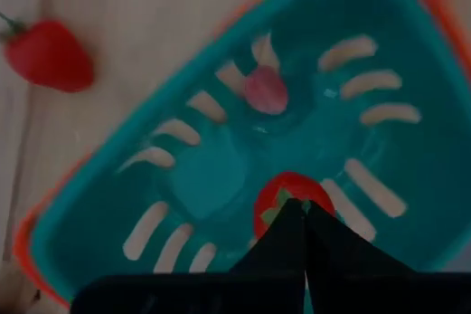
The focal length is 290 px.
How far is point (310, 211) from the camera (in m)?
0.094
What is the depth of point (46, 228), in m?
0.133
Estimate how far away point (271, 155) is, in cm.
23.0
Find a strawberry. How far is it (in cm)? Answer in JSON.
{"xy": [48, 56], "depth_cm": 16.3}
